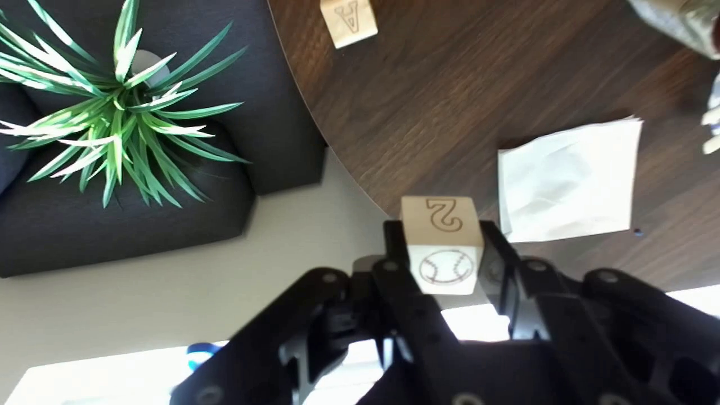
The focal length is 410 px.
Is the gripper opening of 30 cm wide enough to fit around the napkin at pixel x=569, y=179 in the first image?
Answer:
Yep
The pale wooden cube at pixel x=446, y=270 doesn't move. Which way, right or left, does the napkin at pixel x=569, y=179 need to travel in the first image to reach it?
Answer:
Left
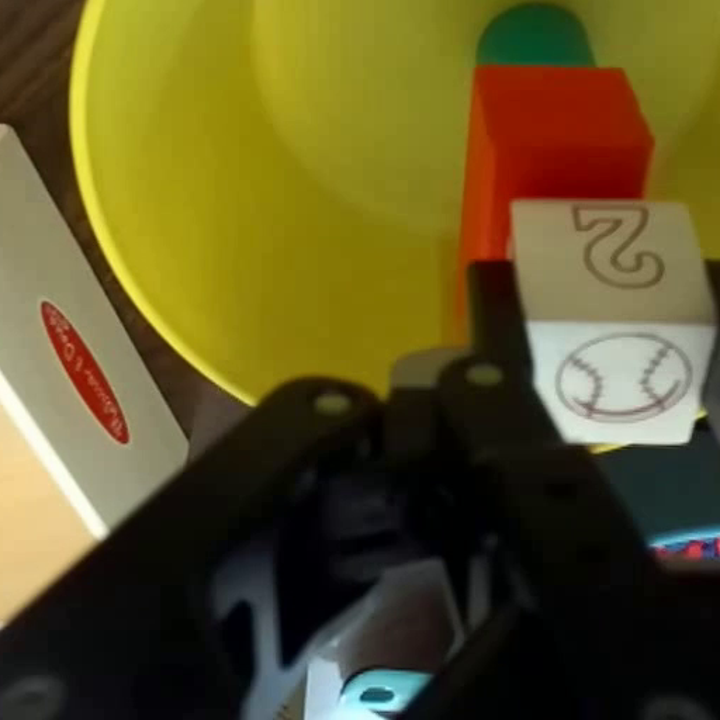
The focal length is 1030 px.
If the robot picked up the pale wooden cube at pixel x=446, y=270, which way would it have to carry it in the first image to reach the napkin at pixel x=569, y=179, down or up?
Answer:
Up
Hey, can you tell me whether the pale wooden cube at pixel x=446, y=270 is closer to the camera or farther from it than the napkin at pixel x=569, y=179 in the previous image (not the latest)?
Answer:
Closer
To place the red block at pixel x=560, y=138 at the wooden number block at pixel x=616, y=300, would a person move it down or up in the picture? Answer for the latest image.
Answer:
Down
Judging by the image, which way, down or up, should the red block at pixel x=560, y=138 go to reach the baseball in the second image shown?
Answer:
Down
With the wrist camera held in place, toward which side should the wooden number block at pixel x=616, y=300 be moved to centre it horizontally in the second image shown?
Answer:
Left
